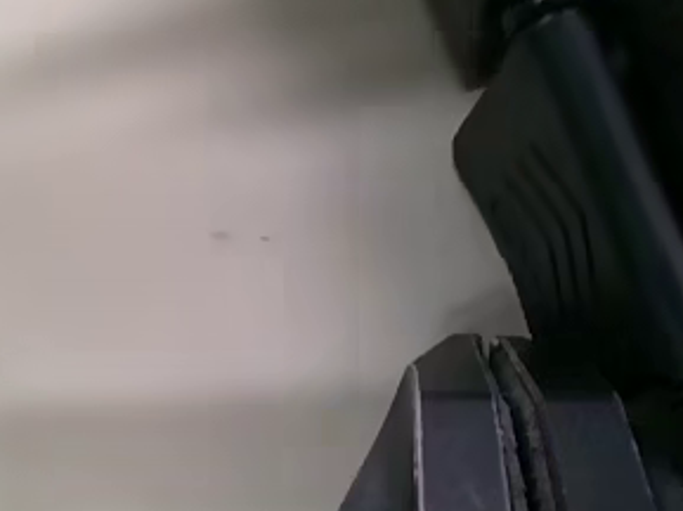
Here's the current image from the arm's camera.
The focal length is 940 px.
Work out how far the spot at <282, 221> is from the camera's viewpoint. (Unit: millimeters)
about 107 millimeters
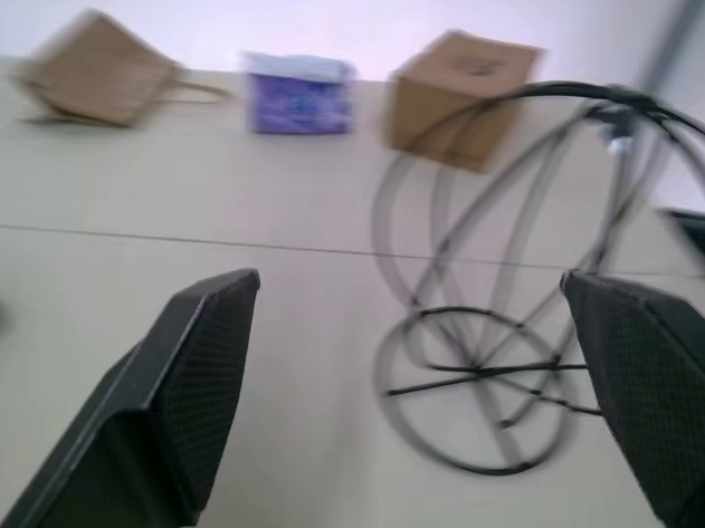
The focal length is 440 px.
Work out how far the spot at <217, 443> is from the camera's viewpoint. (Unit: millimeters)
about 75 millimeters
